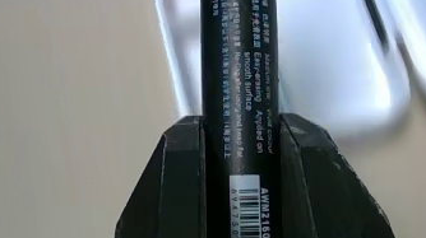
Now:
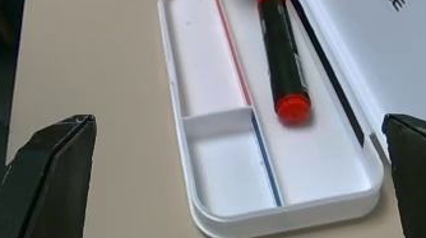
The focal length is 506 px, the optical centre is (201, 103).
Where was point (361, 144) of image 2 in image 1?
[384, 48]
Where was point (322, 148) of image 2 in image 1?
[334, 52]
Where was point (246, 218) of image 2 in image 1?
hidden
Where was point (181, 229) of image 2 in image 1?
hidden
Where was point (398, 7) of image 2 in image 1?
out of view
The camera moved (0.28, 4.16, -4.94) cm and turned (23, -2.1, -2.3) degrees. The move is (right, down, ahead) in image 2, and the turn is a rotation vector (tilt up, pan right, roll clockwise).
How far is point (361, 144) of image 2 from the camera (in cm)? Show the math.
Same point in image 1: (384, 48)
Lens distortion: small
Corrected for the turn = (384, 48) rotated by (-23, 2.1, 2.3) degrees = (412, 265)
Shift in y = 265 - 144 = 121 px
Pixels from centre = 265 - 103 = 162 px
Depth = (focal length · move down - pixels from centre · move ahead) / shift = (506 · 4.16 - 162 · (-4.94)) / 121 = (2104.96 - (-800.28)) / 121 = 2905.24 / 121 = 24.0 cm
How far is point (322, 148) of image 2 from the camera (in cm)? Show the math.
Same point in image 1: (334, 52)
Lens distortion: small
Corrected for the turn = (334, 52) rotated by (-23, 2.1, 2.3) degrees = (358, 267)
Shift in y = 267 - 148 = 119 px
Pixels from centre = 267 - 103 = 164 px
Depth = (focal length · move down - pixels from centre · move ahead) / shift = (506 · 4.16 - 164 · (-4.94)) / 119 = (2104.96 - (-810.16)) / 119 = 2915.12 / 119 = 24.5 cm
